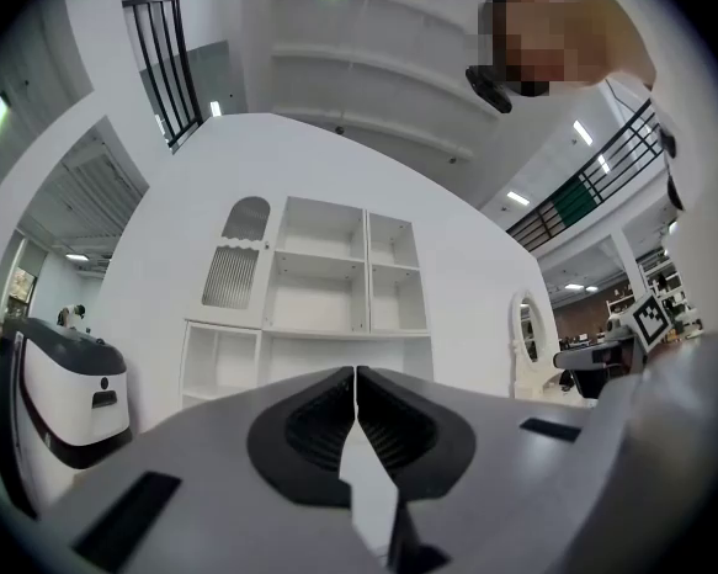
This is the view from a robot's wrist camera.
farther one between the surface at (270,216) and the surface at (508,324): The surface at (508,324).
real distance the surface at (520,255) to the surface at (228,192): 2.76 metres.
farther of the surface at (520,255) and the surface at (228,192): The surface at (520,255).
